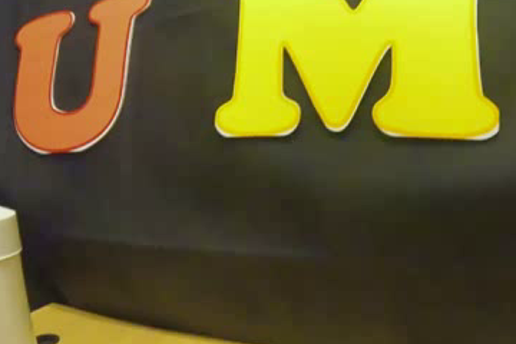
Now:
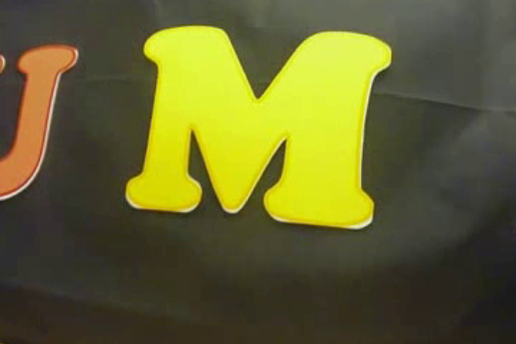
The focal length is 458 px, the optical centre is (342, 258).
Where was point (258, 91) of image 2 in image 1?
[353, 1]
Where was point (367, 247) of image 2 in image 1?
[497, 160]
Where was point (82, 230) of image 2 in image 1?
[169, 171]
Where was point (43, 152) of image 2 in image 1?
[122, 95]
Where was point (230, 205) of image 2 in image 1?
[334, 123]
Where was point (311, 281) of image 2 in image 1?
[436, 206]
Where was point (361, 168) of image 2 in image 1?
[480, 71]
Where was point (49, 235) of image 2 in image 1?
[133, 181]
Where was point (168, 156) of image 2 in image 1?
[260, 78]
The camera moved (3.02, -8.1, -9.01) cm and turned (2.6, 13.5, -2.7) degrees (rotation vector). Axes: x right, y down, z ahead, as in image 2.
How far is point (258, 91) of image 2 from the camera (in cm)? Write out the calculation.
Same point in image 1: (353, 1)
Lens distortion: too large to triangulate
Depth by eye ≈ 60.1 cm
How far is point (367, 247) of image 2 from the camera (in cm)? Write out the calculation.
Same point in image 1: (497, 160)
Lens distortion: too large to triangulate
Depth by eye ≈ 63.8 cm
